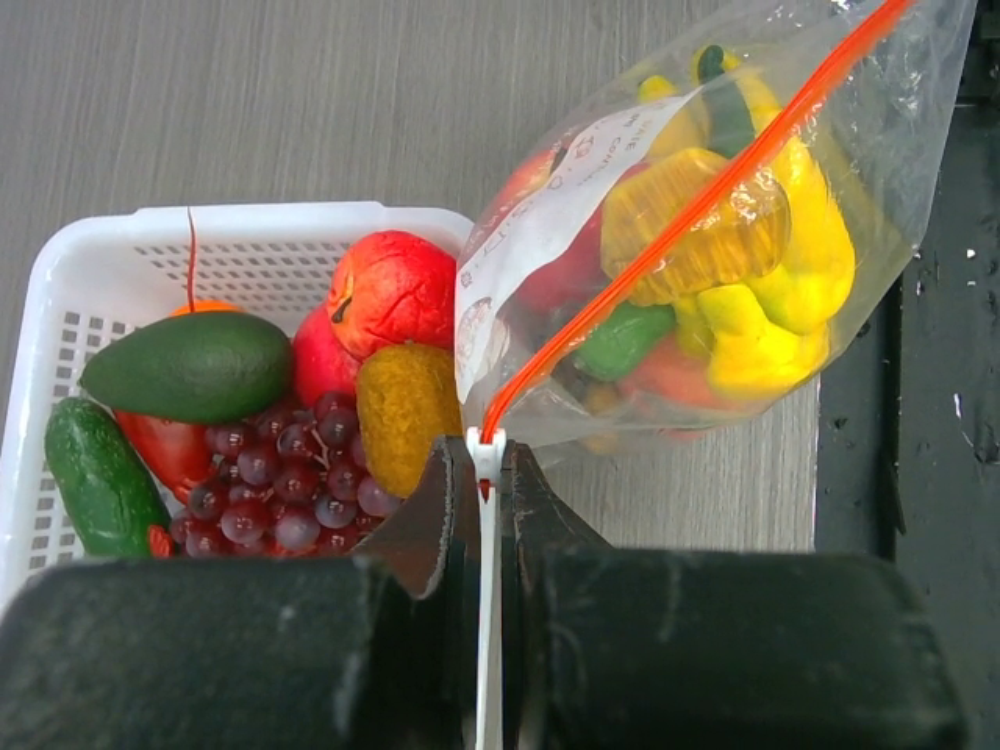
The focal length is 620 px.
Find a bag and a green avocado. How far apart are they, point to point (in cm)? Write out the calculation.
Bag: at (699, 238), depth ≈ 17.2 cm
Green avocado: at (622, 339), depth ≈ 18.7 cm
Difference in the image plane ≈ 3.3 cm
Depth difference = 18.7 − 17.2 = 1.5 cm
Total distance = √(difference in the image plane² + depth difference²) = √(3.3² + 1.5²) = 3.6 cm
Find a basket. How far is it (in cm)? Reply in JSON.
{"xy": [110, 274], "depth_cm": 35.3}
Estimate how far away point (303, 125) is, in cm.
43.8
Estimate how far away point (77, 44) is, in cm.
48.3
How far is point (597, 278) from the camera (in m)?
0.174
